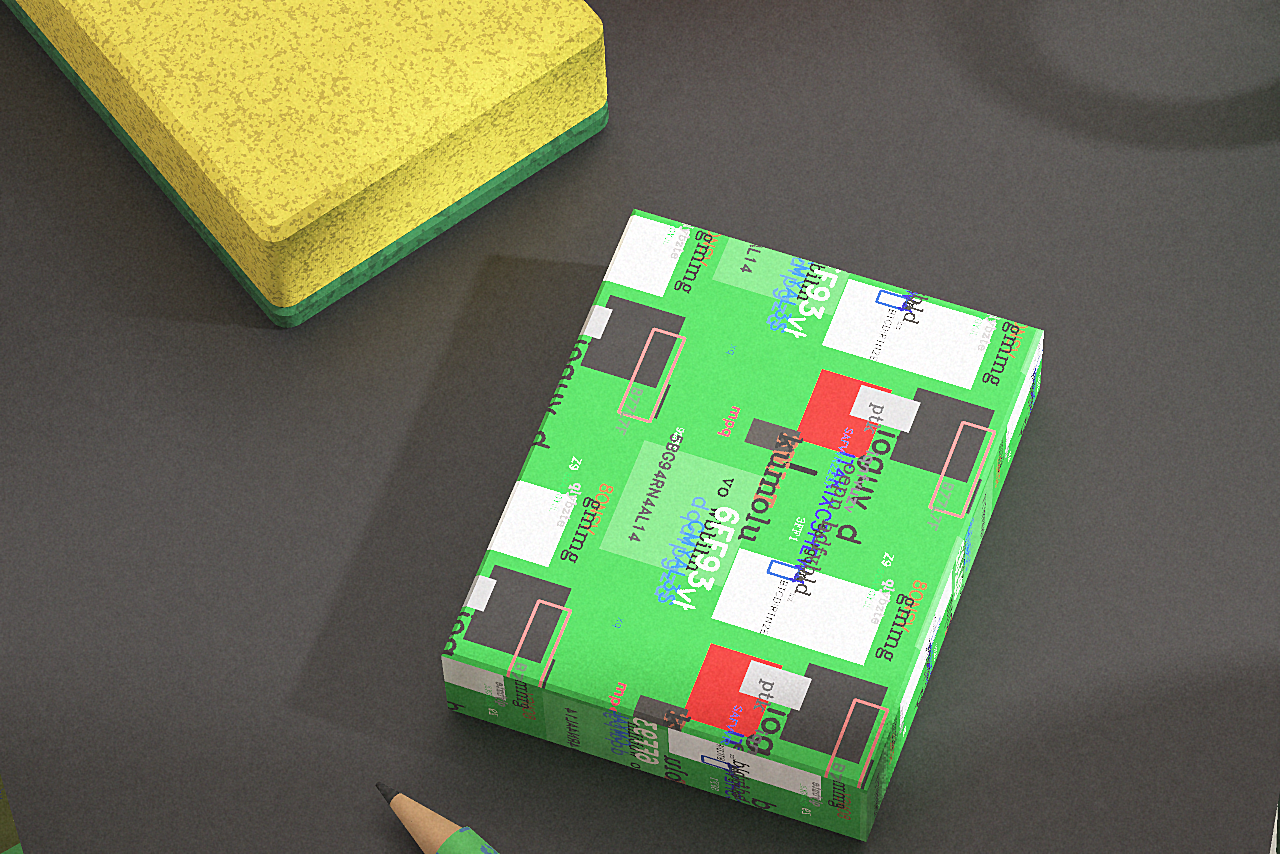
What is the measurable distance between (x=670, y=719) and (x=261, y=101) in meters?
0.14

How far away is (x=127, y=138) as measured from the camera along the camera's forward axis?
3.272ft

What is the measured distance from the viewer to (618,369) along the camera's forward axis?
95.2cm

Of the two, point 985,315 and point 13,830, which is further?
point 985,315

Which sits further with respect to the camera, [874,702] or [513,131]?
[513,131]

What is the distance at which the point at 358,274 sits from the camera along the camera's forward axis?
98.2 centimetres

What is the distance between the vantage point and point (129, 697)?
3.110 ft

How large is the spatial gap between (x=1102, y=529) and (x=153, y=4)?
0.622ft

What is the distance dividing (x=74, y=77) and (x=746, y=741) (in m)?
0.19

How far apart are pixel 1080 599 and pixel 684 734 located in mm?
78

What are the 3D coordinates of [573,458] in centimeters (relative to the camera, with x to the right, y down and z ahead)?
(-1.1, 0.5, 94.4)

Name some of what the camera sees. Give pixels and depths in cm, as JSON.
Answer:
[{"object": "box", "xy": [745, 523], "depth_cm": 93.7}]

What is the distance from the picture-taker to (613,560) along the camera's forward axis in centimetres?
93.4

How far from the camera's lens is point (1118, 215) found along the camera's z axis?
0.99m

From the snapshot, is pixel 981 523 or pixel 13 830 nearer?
pixel 13 830

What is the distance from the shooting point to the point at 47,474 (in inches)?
38.18

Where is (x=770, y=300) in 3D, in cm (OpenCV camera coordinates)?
(2.2, -2.2, 95.8)

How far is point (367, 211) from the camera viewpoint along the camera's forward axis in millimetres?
968
